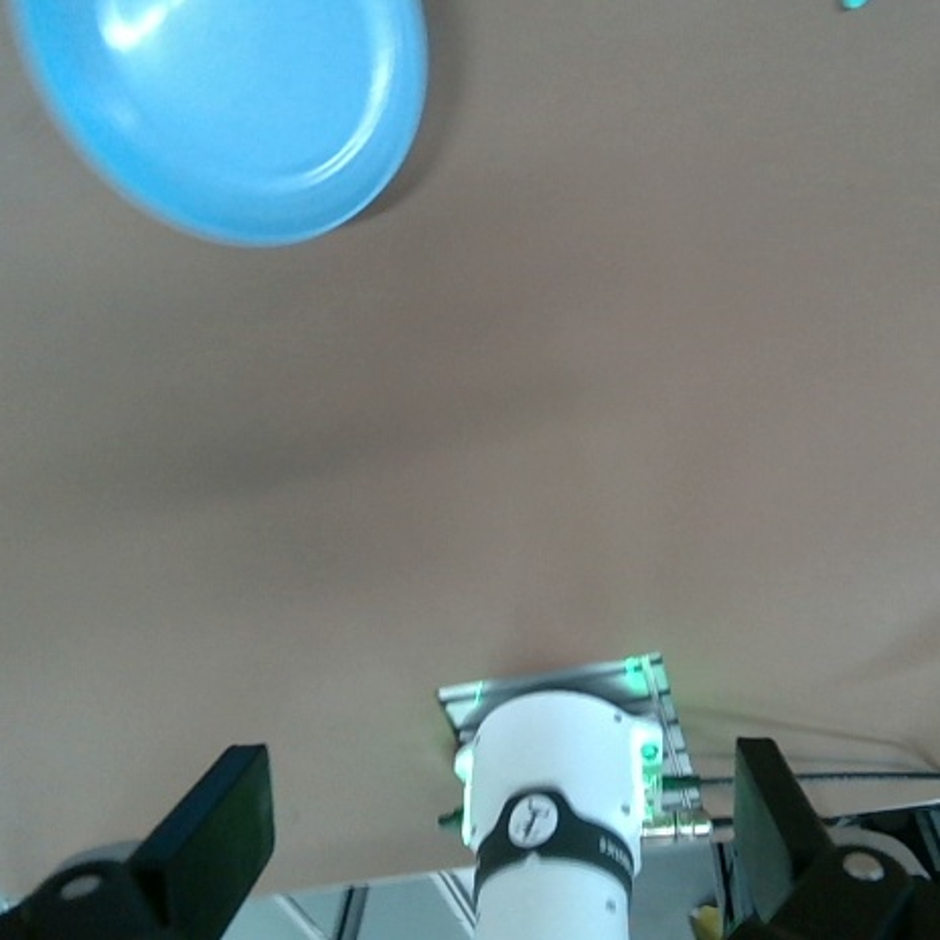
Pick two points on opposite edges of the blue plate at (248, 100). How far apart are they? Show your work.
Actual size ≈ 19.3 cm
Edges: (49, 106), (422, 106)
Size in pixels = 422 - 49 = 373 px
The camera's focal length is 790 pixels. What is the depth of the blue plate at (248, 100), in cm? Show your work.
Depth = focal length · actual size / size in pixels = 790 · 19.3 / 373 = 40.9 cm
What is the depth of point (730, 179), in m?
0.44
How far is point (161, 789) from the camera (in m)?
0.75
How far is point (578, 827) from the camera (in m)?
0.58
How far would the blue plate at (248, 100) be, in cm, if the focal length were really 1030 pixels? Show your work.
Depth = focal length · actual size / size in pixels = 1030 · 19.3 / 373 = 53.3 cm
